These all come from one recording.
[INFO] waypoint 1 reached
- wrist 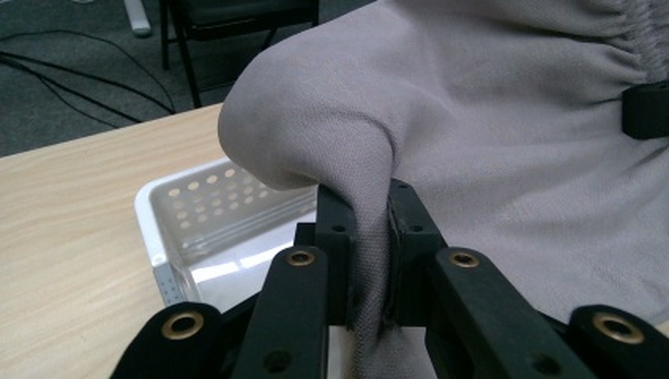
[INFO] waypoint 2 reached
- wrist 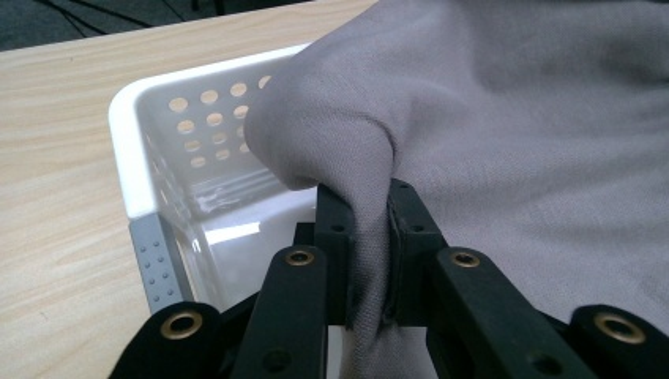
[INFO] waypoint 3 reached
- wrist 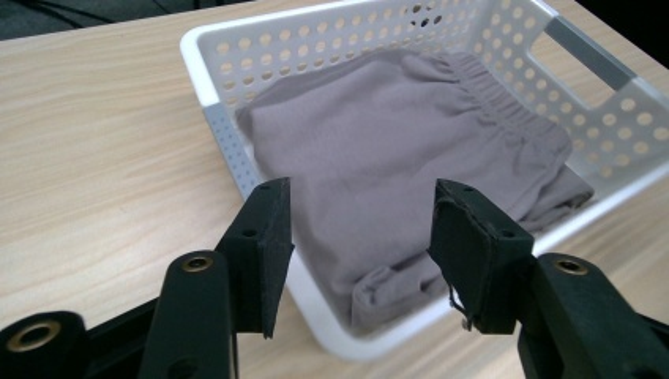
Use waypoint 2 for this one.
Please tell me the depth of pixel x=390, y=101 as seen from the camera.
approximately 10.0 cm
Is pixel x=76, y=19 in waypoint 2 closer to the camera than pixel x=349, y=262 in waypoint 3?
no
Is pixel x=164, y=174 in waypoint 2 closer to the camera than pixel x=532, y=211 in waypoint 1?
no
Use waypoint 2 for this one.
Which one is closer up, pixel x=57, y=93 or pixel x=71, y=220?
pixel x=71, y=220
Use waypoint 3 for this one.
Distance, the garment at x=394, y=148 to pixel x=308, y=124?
approximately 6.8 cm
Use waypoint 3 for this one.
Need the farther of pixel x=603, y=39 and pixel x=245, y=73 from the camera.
pixel x=603, y=39
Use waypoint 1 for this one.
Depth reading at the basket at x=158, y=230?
approximately 23.1 cm
